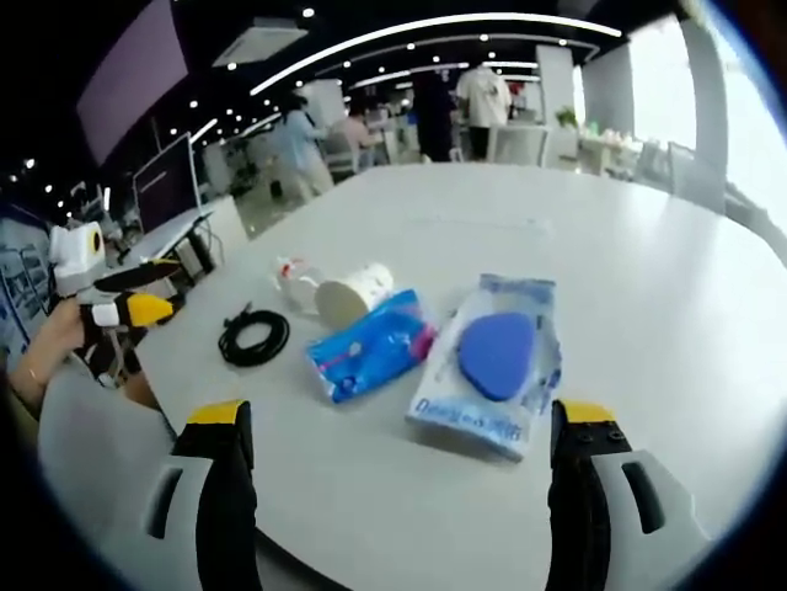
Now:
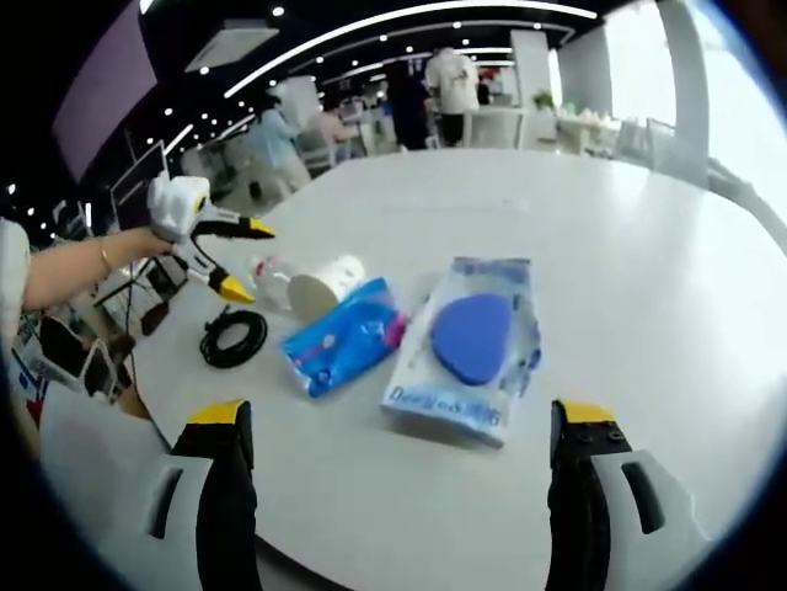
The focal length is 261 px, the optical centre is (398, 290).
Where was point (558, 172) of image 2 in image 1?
[581, 193]
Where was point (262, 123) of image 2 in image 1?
[287, 123]
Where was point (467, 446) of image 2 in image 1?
[488, 459]
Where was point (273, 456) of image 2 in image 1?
[291, 458]
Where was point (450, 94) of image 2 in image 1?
[479, 107]
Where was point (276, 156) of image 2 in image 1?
[299, 158]
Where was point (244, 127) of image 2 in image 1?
[267, 125]
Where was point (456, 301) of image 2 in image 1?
[483, 317]
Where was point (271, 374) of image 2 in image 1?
[292, 377]
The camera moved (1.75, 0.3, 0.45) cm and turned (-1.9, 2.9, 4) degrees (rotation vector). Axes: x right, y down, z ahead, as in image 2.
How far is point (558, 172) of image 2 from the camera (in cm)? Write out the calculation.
Match in image 1: (581, 193)
Lens distortion: too large to triangulate
Estimated depth ≈ 58.2 cm
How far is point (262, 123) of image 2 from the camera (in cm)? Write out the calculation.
Match in image 1: (287, 123)
Lens distortion: too large to triangulate
Estimated depth ≈ 196.2 cm
